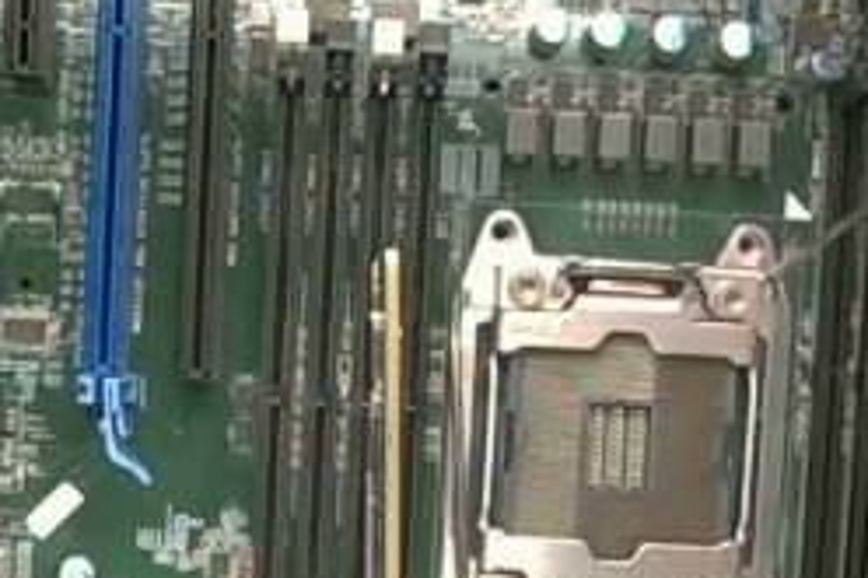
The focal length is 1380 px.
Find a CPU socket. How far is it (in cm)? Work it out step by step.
Position in the image: (621, 387)
Edge pixels: (449, 436), (774, 453)
Apparent size = √((774 − 449)² + (453 − 436)²) = 325 px
True size ≈ 7.4 cm
Distance = focal length × true size / apparent size = 1380 × 7.4 / 325 = 31.4 cm
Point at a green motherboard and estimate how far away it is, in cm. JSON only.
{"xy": [176, 544], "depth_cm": 31.5}
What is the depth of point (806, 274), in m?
0.31
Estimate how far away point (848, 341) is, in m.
0.31
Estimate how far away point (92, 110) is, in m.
0.31
